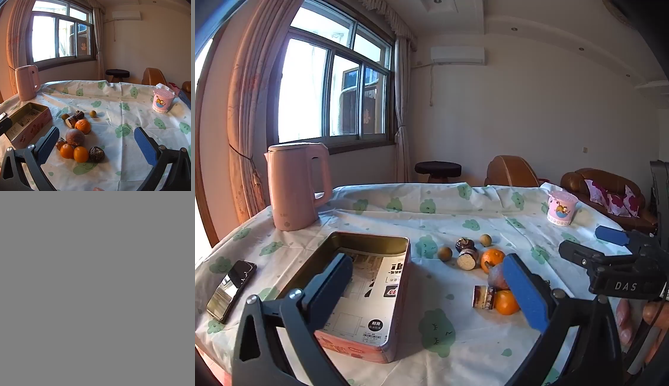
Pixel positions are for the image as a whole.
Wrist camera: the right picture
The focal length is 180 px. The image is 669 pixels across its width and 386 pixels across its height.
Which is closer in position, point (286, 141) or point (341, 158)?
point (286, 141)

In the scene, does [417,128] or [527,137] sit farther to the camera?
[417,128]

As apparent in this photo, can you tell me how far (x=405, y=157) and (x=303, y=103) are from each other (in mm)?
1578

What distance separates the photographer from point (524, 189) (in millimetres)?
557

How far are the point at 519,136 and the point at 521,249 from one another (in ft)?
7.92

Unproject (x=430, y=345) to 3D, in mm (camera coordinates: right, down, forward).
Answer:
(4, 160, 159)

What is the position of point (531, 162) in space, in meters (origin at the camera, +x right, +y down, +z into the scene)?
(1.522, -0.595, 2.274)

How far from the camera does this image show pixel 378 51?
1.81 meters

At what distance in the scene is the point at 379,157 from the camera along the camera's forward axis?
206.4 cm

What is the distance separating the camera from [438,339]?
0.17 metres

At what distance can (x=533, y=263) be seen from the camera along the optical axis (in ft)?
0.94

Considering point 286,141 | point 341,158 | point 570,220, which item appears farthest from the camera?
point 341,158

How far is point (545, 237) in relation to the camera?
37.8 centimetres

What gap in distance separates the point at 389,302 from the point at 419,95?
2.77 m

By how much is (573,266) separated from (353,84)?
2179mm

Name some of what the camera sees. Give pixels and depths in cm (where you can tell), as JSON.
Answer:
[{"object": "brown fruit", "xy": [496, 279], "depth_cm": 21.9}, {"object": "pink kettle", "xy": [296, 187], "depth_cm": 36.1}, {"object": "dark phone", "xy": [232, 289]}, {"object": "tin box", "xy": [399, 297], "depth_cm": 19.1}]

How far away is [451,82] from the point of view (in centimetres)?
220.0

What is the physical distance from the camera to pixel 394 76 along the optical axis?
2003mm
